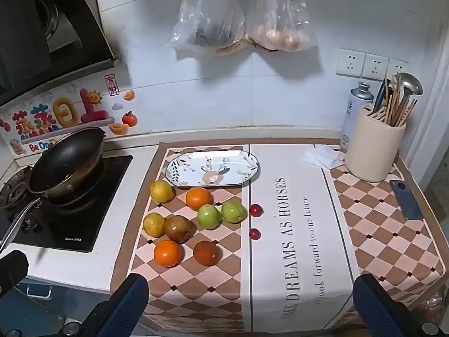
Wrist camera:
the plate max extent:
28.3 cm
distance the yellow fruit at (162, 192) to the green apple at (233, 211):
21.1 cm
